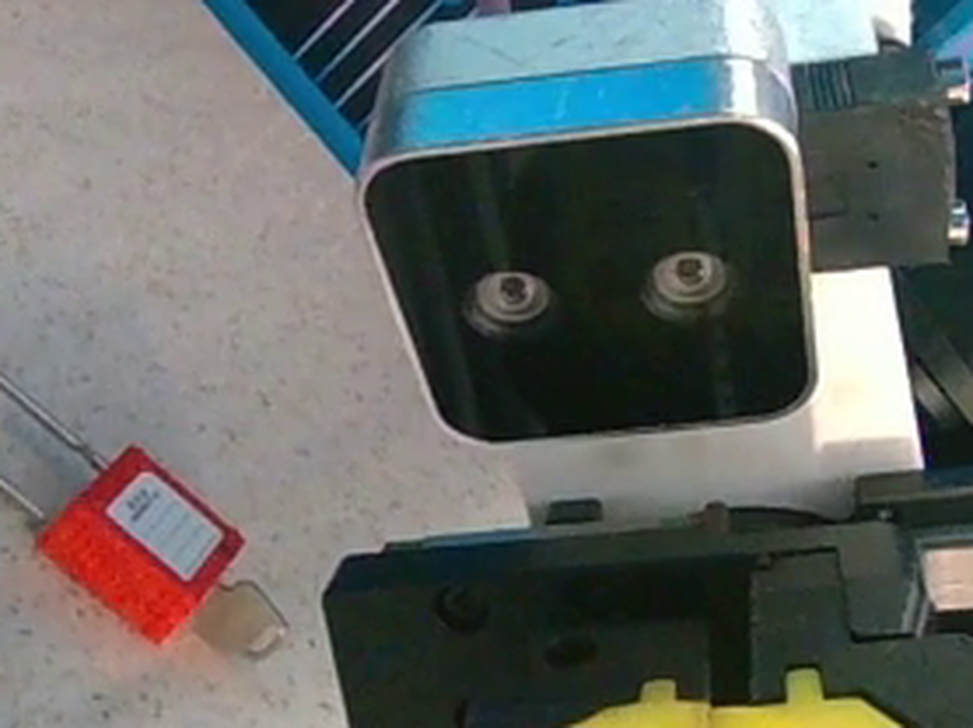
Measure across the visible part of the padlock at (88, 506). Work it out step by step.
True size ~ 3.8 cm
Endpoints: (49, 555), (135, 449)
Apparent size = sqrt((135 - 49)**2 + (555 - 449)**2) = 136 px
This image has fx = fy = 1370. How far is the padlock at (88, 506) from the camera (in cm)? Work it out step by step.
Distance = focal length * true size / apparent size = 1370 * 3.8 / 136 = 38.3 cm
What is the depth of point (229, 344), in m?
0.515
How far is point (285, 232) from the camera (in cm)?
60.7
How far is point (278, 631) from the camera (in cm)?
40.0
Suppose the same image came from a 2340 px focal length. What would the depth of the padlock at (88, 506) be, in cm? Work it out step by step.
Distance = focal length * true size / apparent size = 2340 * 3.8 / 136 = 65.4 cm
